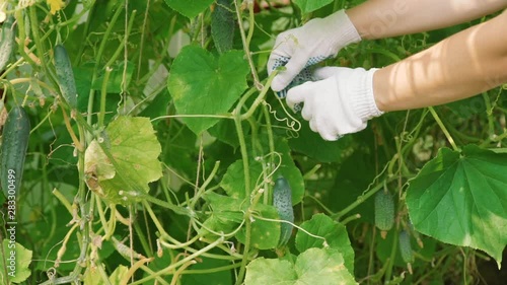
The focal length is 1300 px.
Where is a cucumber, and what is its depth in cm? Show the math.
Pixel: (283, 208)
Endpoints: (281, 176), (285, 243)
Size in the image = √((285 − 281)² + (243 − 176)²) = 67 px
True size ≈ 10.0 cm
Distance = focal length × true size / size in the image = 1300 × 10.0 / 67 = 194.0 cm
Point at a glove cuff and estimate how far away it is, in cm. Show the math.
Pixel: (365, 95)
Endpoints: (363, 69), (365, 121)
Size in the image = √((365 − 363)² + (121 − 69)²) = 52 px
True size ≈ 7.5 cm
Distance = focal length × true size / size in the image = 1300 × 7.5 / 52 = 187.5 cm
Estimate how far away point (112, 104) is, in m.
2.105
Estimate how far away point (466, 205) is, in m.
1.939
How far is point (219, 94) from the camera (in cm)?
194.2
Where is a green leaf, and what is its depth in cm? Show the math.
Pixel: (301, 270)
Endpoints: (246, 273), (346, 268)
Size in the image = √((346 − 246)² + (273 − 268)²) = 100 px
True size ≈ 14.1 cm
Distance = focal length × true size / size in the image = 1300 × 14.1 / 100 = 183.3 cm
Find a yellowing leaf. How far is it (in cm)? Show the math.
Pixel: (124, 160)
Endpoints: (106, 200), (143, 118)
Size in the image = √((143 − 106)² + (200 − 118)²) = 90 px
True size ≈ 13.1 cm
Distance = focal length × true size / size in the image = 1300 × 13.1 / 90 = 189.2 cm
